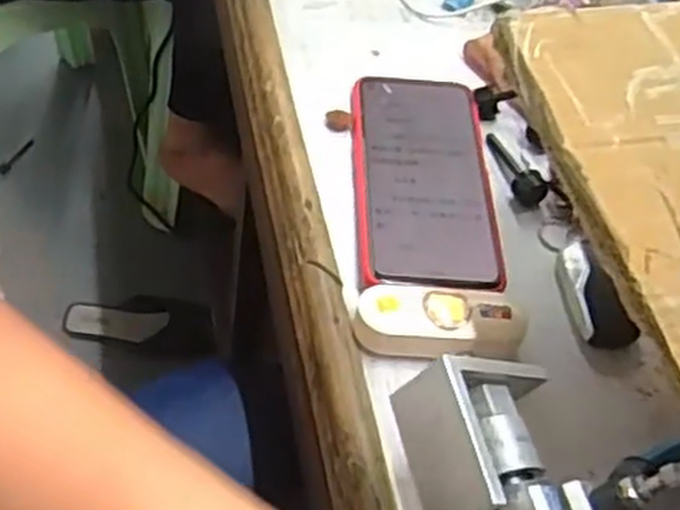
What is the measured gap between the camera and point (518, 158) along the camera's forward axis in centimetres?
54.0

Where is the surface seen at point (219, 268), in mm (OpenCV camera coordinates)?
(-177, 20, 1242)

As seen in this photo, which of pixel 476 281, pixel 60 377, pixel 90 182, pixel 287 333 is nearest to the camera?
pixel 60 377

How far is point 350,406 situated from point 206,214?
0.886m

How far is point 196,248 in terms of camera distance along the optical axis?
50.17 inches

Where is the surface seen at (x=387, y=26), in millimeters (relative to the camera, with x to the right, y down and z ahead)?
(32, -158, 594)

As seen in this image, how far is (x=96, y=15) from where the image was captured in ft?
3.262

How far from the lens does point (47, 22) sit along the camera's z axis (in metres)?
1.008

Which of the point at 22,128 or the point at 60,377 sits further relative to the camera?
the point at 22,128

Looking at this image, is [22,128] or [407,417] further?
[22,128]

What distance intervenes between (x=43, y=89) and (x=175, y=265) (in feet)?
1.412

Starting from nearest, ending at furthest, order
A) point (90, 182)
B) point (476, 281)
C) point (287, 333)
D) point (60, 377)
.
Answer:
point (60, 377)
point (476, 281)
point (287, 333)
point (90, 182)

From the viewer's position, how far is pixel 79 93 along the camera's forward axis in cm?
143.5

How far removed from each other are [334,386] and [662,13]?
0.779 feet

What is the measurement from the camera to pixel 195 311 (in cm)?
124.2

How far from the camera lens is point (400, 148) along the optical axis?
51.4cm

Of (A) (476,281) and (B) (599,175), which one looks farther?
(A) (476,281)

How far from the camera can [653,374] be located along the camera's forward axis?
465 mm

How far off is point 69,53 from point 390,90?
1.108 metres

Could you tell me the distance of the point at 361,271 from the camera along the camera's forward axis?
456mm

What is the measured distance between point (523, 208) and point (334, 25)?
0.186 metres

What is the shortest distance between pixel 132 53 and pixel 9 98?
1.448ft

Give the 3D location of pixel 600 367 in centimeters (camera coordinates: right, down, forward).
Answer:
(13.4, 5.8, 45.7)
